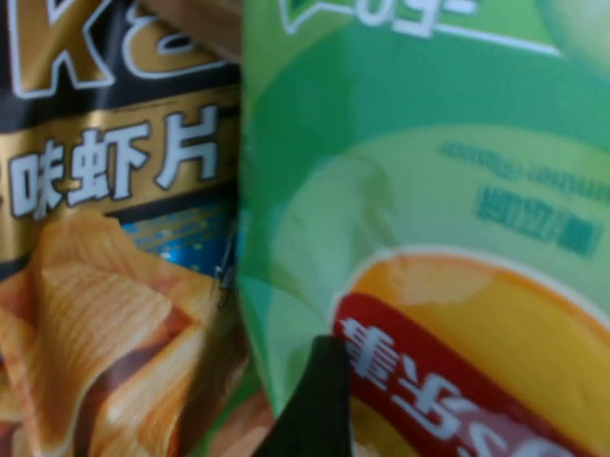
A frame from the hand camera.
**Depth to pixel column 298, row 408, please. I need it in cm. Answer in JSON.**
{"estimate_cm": 8.5}

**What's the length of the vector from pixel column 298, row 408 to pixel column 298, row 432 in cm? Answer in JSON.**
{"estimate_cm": 0.5}

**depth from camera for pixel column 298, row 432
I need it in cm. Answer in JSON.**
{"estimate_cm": 8.0}

